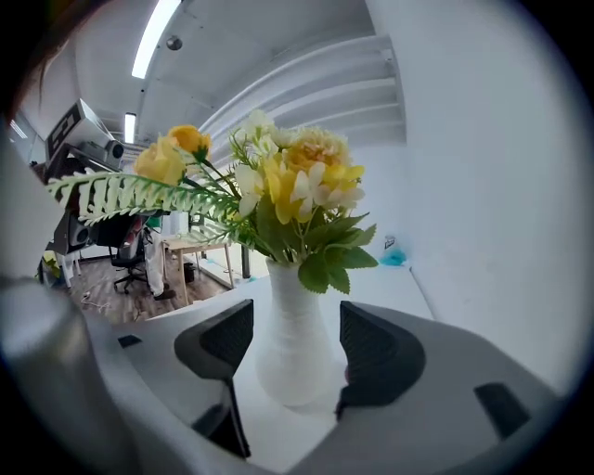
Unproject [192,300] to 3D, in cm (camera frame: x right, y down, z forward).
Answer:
(-125.3, 75.5, 135.8)

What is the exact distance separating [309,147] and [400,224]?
36.99 inches

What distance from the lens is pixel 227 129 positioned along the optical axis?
3.682 ft

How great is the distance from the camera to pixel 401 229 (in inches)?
30.58

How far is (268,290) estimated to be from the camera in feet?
1.467

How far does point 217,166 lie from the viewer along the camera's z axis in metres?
1.744

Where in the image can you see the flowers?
[298, 185]

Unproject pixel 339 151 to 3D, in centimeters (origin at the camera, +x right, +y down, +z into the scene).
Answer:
(3.4, -7.0, 10.2)

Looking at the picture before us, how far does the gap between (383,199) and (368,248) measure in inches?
13.34

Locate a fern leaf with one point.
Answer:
(129, 195)

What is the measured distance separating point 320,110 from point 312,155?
131.5cm

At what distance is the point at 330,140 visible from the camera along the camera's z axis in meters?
0.100

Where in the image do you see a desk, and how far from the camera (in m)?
(197, 249), 1.219 m

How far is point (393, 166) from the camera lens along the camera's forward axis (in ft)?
2.465

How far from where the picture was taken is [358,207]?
91.3 cm

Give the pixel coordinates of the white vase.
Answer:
(295, 353)

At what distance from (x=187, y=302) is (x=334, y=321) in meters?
1.553

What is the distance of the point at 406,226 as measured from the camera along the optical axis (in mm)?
759
